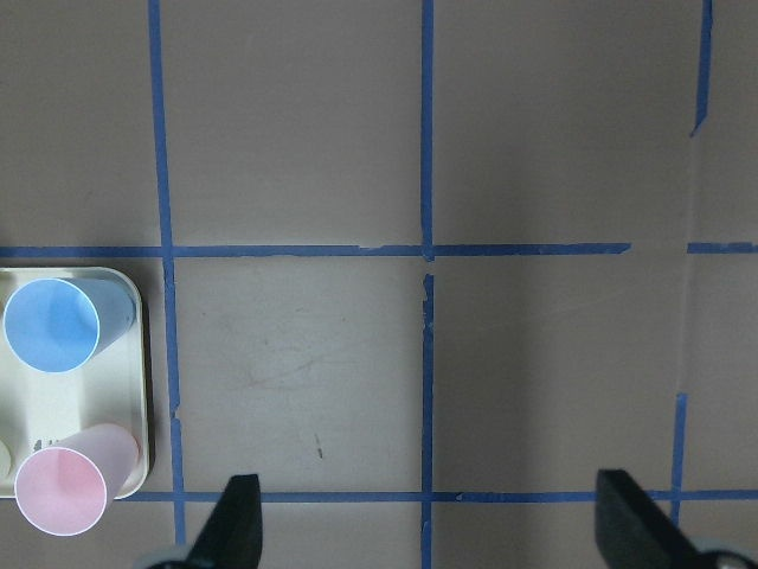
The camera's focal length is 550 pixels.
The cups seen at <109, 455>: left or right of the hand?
The cups seen at <109, 455>? left.

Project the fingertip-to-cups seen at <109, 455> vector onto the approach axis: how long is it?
Roughly 11.8 inches.

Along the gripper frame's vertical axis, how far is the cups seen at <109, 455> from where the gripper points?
The gripper should go 4.9 inches down.

